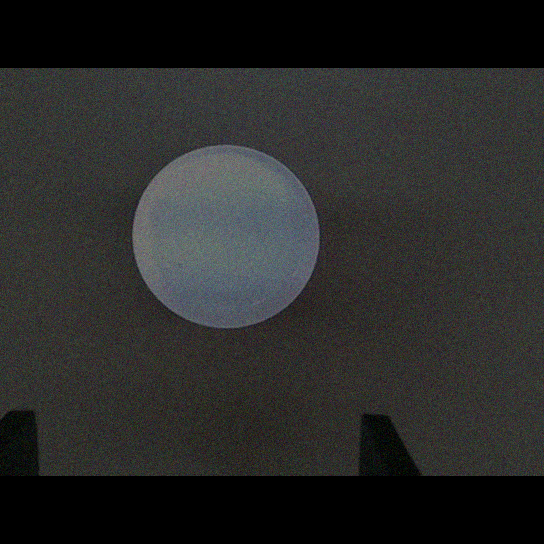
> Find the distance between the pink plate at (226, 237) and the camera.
0.555 meters
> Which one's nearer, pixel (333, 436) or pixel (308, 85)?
pixel (308, 85)
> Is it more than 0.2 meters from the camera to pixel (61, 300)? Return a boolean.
true
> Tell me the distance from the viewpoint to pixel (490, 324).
0.593 meters
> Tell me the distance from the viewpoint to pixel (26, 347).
0.580 meters
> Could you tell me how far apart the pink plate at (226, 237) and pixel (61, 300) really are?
0.187 meters
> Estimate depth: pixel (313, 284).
0.575 meters
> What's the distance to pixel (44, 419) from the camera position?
0.599 meters
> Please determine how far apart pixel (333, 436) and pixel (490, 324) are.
0.205 meters
